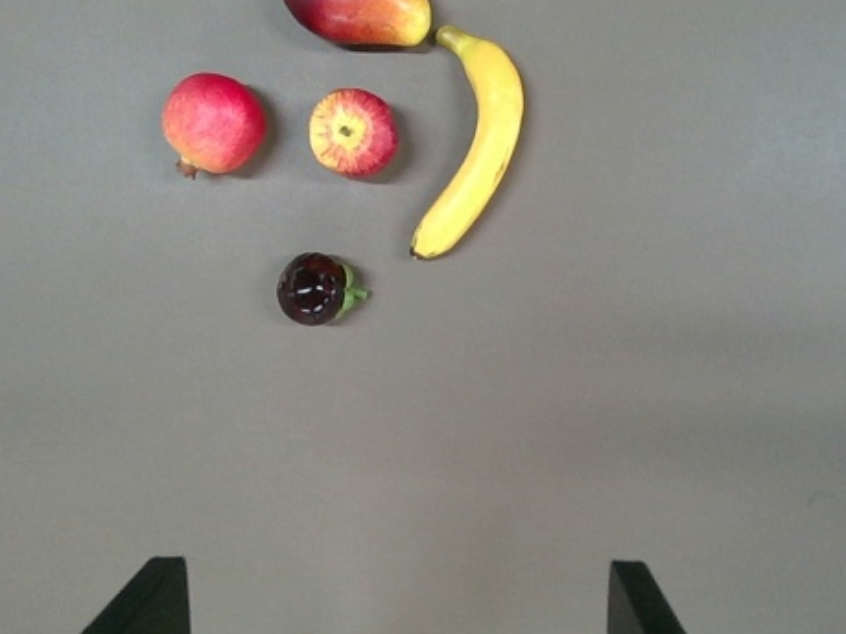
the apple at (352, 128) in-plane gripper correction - 6.0 centimeters to the left, 18.3 centimeters up.
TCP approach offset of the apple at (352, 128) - 40.7 centimeters.
